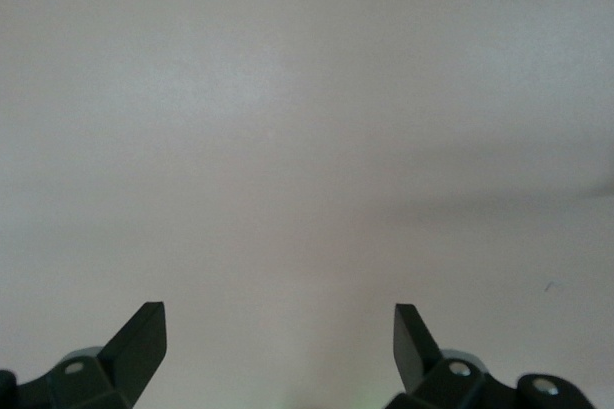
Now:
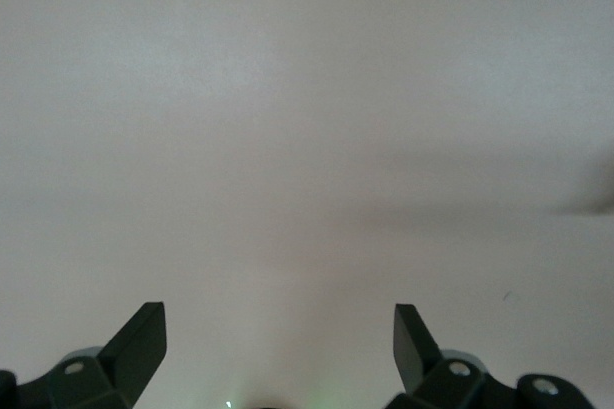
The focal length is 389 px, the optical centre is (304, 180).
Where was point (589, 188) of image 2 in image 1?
out of view
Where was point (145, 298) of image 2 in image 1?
[180, 317]
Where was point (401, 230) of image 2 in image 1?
[427, 228]
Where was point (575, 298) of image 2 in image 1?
out of view
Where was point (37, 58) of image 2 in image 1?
[60, 96]
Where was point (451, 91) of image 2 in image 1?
[463, 81]
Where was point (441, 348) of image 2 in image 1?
on the gripper
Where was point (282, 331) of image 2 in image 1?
[317, 341]
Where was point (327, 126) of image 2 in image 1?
[341, 131]
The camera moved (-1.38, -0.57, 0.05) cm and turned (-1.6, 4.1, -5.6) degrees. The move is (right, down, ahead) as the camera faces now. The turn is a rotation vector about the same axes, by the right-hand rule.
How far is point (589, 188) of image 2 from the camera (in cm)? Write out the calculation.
Match in image 1: out of view, so can't triangulate
Estimated depth ≈ 59.5 cm
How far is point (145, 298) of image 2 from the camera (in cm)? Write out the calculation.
Match in image 1: (180, 317)
Lens distortion: small
Corrected for the turn = (180, 317) rotated by (1.6, -4.1, 5.6) degrees = (137, 294)
Parallax in x = 137 - 145 = -8 px, too small to triangulate
Estimated depth ≈ 65.4 cm
